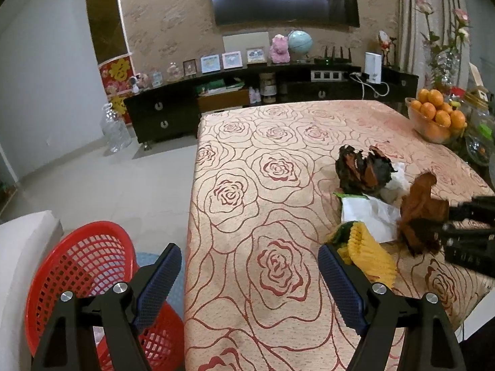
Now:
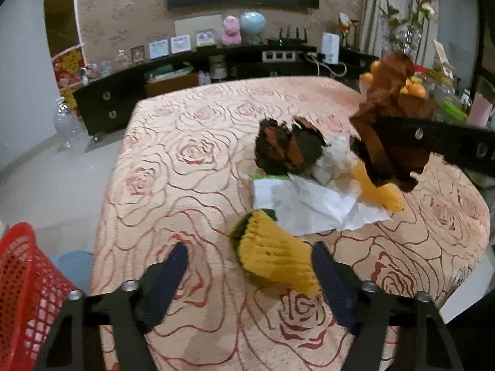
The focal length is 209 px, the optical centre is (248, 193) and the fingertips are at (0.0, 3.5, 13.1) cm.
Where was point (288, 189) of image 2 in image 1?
[366, 206]
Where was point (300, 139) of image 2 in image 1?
[375, 165]
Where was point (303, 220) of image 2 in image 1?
[378, 232]
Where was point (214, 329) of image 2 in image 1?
[313, 319]
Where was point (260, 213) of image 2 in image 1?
[359, 223]
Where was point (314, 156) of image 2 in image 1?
[385, 180]
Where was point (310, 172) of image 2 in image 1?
[378, 192]
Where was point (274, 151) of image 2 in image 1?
[351, 174]
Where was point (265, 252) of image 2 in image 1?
[367, 254]
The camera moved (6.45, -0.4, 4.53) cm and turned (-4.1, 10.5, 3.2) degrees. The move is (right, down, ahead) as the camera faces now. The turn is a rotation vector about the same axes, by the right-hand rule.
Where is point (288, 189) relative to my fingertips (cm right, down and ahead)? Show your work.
In image 1: (366, 206)
Lens distortion: too large to triangulate
Depth by eye ≈ 20.8 cm
Right of the camera = (x − centre x) × depth ÷ focal length = (288 − 248) × 20.8 ÷ 209 = 4.0 cm
Down from the camera = (y − centre y) × depth ÷ focal length = (189 − 193) × 20.8 ÷ 209 = -0.4 cm
From the fingertips = (right, down, depth) − fingertips = (4.0, -0.4, 20.8) − (0.0, 3.5, 13.1) = (4.0, -3.9, 7.7) cm
If I closed now, would that point be between the fingertips? no
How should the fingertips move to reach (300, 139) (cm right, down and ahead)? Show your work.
In image 1: (375, 165)
Lens distortion: too large to triangulate
Depth by eye ≈ 21.6 cm
Right of the camera ≈ 5.6 cm
Down from the camera ≈ -5.9 cm
From the fingertips = (right, down, depth) − fingertips = (5.6, -5.9, 21.6) − (0.0, 3.5, 13.1) = (5.6, -9.4, 8.5) cm
If I closed now, would that point be between the fingertips? no
